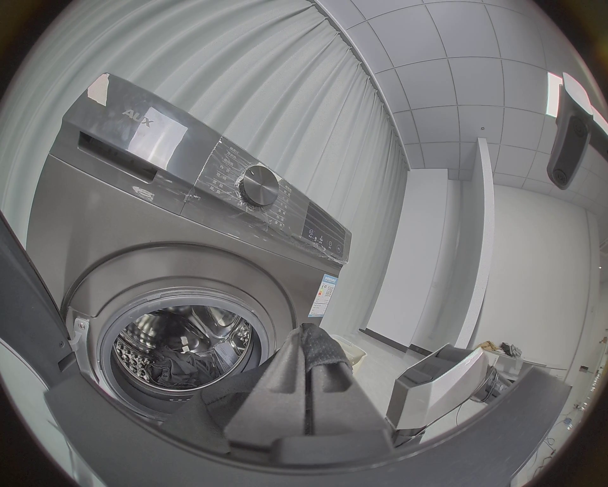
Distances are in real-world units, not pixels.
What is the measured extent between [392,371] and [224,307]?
182.5 cm

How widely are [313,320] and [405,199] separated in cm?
280.9

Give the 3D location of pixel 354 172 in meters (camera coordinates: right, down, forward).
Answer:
(0.430, -0.605, 1.306)

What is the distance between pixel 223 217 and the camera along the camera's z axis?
0.671ft

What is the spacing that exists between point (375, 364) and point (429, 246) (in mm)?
1759

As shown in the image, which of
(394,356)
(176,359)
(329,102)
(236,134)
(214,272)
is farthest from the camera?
(394,356)

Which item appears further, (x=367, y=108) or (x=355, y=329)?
(x=355, y=329)

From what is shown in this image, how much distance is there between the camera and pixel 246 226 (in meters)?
0.23

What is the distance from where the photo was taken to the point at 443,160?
2003 mm

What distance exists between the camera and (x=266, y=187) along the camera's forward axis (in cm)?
22.4

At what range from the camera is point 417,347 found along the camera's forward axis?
1811 mm

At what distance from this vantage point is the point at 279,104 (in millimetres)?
759

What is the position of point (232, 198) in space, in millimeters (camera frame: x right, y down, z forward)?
(-94, -59, 202)

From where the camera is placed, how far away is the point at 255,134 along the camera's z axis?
71.8 centimetres

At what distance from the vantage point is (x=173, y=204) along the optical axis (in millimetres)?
160

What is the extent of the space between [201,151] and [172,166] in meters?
0.04

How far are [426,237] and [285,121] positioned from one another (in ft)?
7.84

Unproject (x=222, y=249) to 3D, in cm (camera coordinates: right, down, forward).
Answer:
(-11.2, 0.8, 21.3)

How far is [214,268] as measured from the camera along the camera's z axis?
0.22m

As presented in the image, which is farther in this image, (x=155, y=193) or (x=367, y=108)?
(x=367, y=108)

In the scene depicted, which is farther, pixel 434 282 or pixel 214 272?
pixel 434 282

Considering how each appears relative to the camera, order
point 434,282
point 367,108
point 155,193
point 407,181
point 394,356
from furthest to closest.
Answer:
point 407,181, point 434,282, point 394,356, point 367,108, point 155,193

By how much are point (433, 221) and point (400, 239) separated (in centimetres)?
59.4
